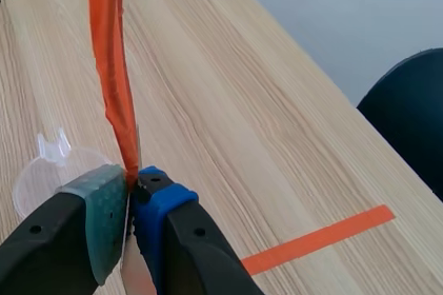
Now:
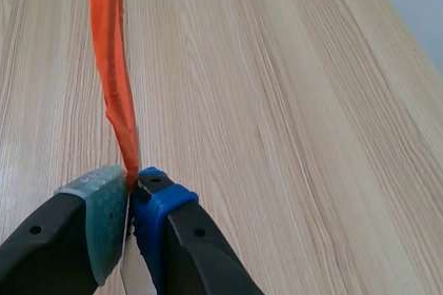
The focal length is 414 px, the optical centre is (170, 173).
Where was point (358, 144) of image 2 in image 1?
[200, 55]
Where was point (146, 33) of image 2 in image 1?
[23, 8]
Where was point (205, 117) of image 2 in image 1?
[83, 59]
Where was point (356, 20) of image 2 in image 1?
out of view
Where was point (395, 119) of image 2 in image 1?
[224, 33]
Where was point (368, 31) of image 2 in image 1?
out of view
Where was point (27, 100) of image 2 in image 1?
out of view
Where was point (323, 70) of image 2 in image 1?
[168, 10]
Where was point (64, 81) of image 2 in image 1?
out of view
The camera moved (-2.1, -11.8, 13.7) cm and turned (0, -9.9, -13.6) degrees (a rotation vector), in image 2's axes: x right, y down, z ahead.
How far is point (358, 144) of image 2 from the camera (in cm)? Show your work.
In image 1: (200, 55)
Lens distortion: small
Without the rotation = (200, 55) rotated by (0, 9.9, 13.6) degrees = (301, 70)
Disparity in y = 70 − 144 = -74 px
Pixels from centre = 70 − 173 = -103 px
Depth = (focal length × move down − pixels from centre × move ahead) / disparity = (414 × (-11.8) − (-103) × 13.7) / (-74) = (-4885.2 − (-1411.1)) / (-74) = -3474.1 / (-74) = 46.9 cm
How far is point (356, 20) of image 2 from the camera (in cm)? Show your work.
In image 1: out of view, so can't triangulate
Estimated depth ≈ 59.2 cm
